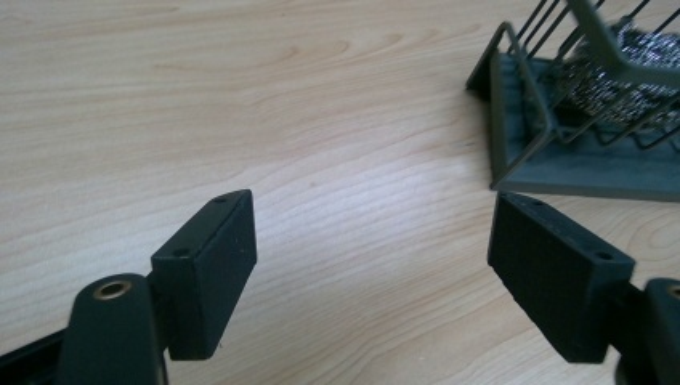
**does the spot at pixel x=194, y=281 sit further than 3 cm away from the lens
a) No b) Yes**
b)

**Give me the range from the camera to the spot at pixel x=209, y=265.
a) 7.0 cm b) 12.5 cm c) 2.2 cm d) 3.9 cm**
a)

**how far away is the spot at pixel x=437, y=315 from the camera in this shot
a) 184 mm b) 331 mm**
a)

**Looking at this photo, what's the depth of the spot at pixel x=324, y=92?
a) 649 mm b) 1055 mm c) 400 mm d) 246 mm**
d)

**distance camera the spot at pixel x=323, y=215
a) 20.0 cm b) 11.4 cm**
a)

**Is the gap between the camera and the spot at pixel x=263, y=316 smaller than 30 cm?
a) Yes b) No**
a)

